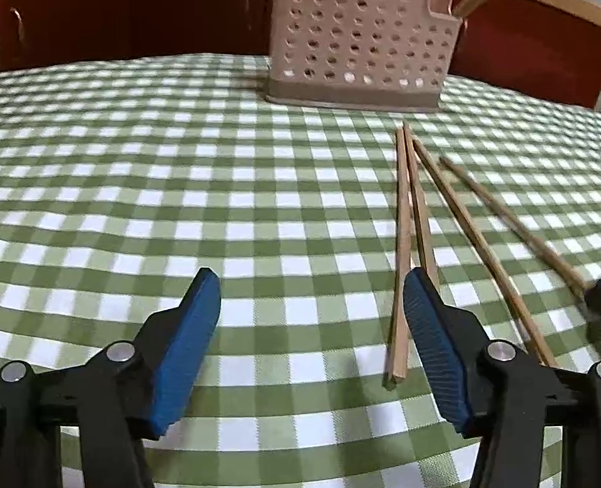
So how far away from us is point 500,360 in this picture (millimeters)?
76
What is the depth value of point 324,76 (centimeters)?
33.0
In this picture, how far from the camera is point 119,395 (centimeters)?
6.9
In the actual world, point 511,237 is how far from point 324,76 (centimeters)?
21.7
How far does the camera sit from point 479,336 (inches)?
3.4
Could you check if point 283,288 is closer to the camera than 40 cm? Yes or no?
yes
